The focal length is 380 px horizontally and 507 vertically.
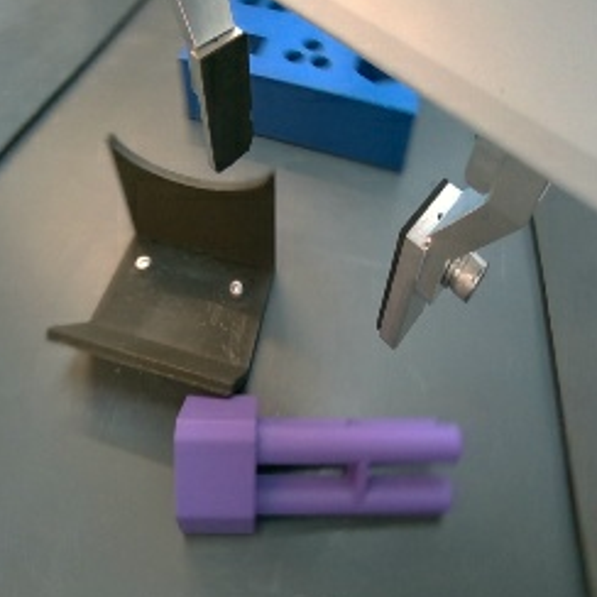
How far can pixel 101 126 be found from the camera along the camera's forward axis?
0.39 m

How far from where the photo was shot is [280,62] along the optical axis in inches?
14.35

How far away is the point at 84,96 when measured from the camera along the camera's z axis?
41.5cm

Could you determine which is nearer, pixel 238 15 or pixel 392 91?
pixel 392 91

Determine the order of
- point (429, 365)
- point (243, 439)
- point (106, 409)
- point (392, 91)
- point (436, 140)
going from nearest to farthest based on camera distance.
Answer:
point (243, 439)
point (106, 409)
point (429, 365)
point (392, 91)
point (436, 140)

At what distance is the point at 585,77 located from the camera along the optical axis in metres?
0.05

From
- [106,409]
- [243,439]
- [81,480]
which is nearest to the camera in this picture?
[243,439]

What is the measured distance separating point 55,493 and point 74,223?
0.18m

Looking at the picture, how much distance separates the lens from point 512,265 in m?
0.32

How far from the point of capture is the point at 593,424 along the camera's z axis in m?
0.23

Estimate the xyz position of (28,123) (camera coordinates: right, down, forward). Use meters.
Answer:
(-0.279, -0.136, 0.382)

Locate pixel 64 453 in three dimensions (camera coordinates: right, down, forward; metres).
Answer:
(-0.145, 0.072, 0.230)

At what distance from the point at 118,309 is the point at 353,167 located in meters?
0.23

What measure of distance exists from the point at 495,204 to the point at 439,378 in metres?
0.19

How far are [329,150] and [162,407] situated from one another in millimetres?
241

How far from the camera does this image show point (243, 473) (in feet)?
0.62

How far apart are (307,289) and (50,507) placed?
7.77 inches

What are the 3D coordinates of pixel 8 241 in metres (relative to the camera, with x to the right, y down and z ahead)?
(-0.243, -0.036, 0.310)

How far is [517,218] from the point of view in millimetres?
89

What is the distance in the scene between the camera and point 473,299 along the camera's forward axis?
301 mm

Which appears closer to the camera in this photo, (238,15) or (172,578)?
(172,578)

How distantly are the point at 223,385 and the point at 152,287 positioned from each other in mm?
106

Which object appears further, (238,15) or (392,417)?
(238,15)
